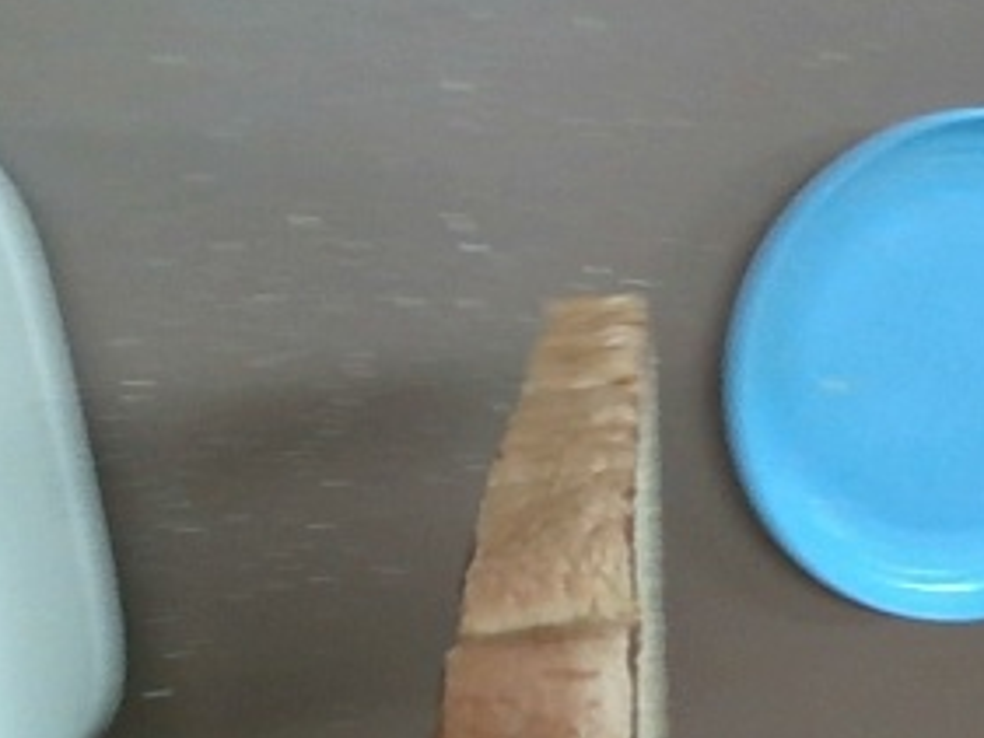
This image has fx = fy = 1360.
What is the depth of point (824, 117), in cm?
50.6
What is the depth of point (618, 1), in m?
0.478
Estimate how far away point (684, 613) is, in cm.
53.4
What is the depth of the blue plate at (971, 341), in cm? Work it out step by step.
Actual size ≈ 19.7 cm
Edges: (971, 110), (971, 617)
Apparent size = 617 - 110 = 507 px
Distance from the camera = focal length · actual size / apparent size = 1360 · 19.7 / 507 = 52.8 cm
